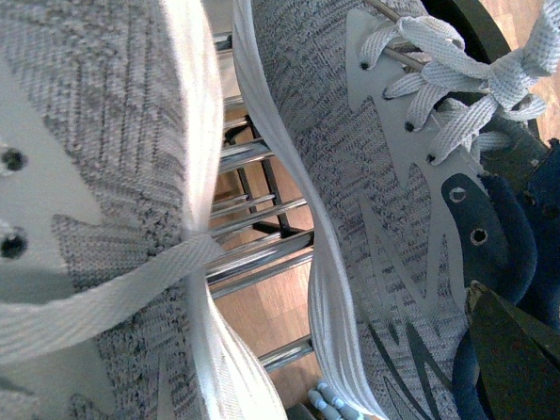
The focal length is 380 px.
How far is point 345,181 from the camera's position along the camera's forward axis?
137mm

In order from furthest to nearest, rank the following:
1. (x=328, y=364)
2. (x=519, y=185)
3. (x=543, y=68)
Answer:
(x=328, y=364)
(x=519, y=185)
(x=543, y=68)

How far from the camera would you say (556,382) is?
0.233 feet

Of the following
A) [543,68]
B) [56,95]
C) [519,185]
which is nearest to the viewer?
[56,95]

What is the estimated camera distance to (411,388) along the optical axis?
0.132 m

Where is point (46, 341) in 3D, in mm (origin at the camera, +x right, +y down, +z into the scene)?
(-38, 22, 61)

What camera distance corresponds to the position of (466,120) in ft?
0.348

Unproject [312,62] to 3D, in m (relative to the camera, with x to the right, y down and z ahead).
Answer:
(0.012, -0.053, 0.136)

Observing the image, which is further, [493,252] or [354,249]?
[354,249]

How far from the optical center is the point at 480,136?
126 millimetres

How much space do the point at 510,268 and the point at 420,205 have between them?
0.098 feet

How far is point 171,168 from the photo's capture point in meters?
0.086

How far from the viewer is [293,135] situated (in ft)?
0.502

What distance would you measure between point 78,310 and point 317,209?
109 mm

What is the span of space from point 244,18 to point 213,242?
114 mm

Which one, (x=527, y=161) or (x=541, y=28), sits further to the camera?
(x=527, y=161)

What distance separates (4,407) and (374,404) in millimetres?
142

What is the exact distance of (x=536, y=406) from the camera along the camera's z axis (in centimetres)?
7.6

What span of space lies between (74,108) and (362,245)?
10.0 cm

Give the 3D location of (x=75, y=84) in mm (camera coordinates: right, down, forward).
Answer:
(-39, -24, 70)

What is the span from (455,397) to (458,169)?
72 mm

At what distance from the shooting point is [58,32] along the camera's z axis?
0.069m

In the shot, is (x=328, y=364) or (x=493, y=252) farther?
(x=328, y=364)
